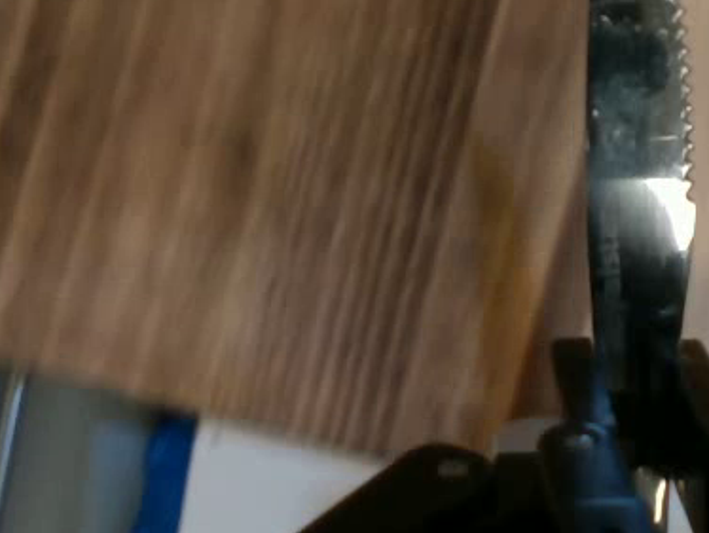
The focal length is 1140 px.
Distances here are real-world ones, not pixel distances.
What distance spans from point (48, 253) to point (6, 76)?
6.8 cm

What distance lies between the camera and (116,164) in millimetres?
405

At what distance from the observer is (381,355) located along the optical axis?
14.60 inches

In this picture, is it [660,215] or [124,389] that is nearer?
[660,215]

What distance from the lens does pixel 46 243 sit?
1.340 ft

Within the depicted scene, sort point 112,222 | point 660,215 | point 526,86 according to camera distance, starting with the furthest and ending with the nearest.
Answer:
point 112,222 → point 526,86 → point 660,215

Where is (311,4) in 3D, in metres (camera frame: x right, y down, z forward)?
(-0.015, -0.090, 0.390)

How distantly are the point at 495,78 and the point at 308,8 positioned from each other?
71mm

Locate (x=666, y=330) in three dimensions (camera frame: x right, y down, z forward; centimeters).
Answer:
(4.7, 1.0, 17.0)

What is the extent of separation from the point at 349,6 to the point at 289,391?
131 mm

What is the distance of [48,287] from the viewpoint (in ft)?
1.333

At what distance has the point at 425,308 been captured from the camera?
368 millimetres

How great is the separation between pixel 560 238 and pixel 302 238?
0.085m

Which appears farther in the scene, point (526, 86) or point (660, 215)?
point (526, 86)

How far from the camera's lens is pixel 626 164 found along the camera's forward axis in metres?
0.167

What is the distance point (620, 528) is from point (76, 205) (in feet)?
1.057

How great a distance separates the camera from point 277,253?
38.4cm

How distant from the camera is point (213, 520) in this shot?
1.679ft

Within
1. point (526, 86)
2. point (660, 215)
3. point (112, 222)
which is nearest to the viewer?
point (660, 215)

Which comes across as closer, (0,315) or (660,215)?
(660,215)

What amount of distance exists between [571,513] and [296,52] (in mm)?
294

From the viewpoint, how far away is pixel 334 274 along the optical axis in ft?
1.238

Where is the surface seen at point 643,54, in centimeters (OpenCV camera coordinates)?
(4.2, -3.1, 16.4)
